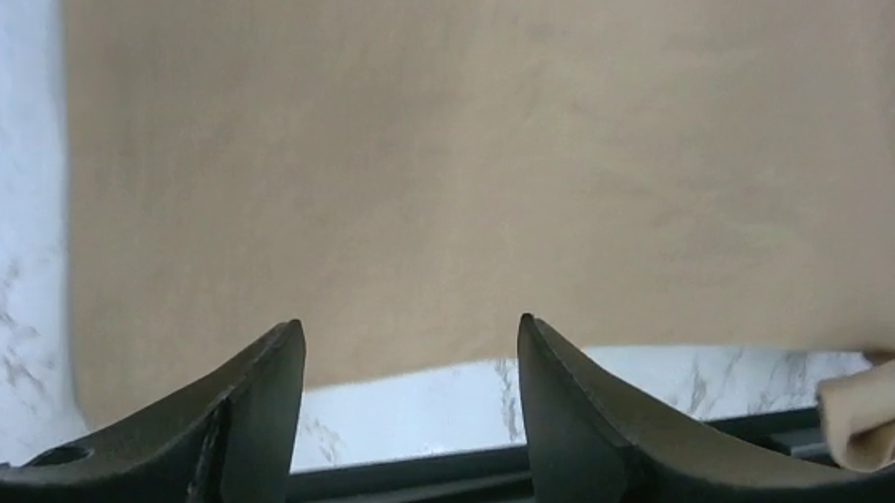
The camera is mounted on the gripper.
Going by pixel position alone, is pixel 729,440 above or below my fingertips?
below
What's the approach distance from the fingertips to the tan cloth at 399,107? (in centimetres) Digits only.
12.5
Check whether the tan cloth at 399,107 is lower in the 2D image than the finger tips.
no
